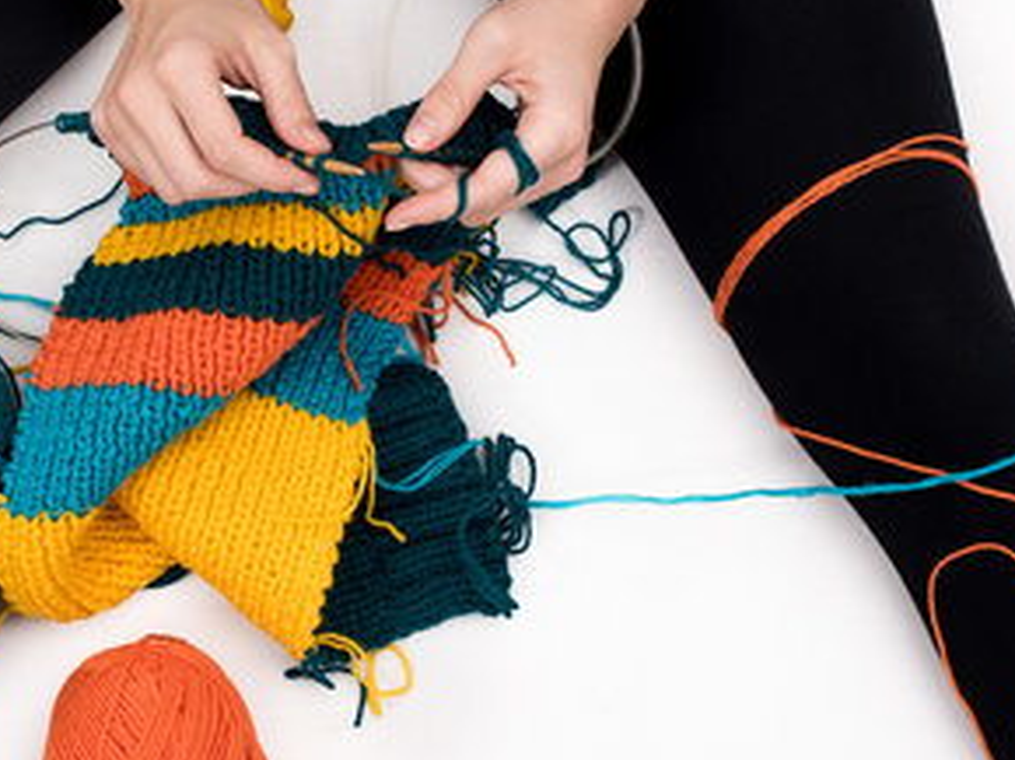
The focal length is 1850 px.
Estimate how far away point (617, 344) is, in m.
0.815
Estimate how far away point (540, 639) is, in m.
0.783
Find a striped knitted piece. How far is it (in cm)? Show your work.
Position in the image: (243, 411)
Endpoints: (89, 614), (481, 117)
Apparent size = sqrt((481 - 89)^2 + (614 - 117)^2) = 633 px
Real size ≈ 25.7 cm
Distance from the camera = focal length * real size / apparent size = 1850 * 25.7 / 633 = 75.1 cm
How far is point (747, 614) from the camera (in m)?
0.787
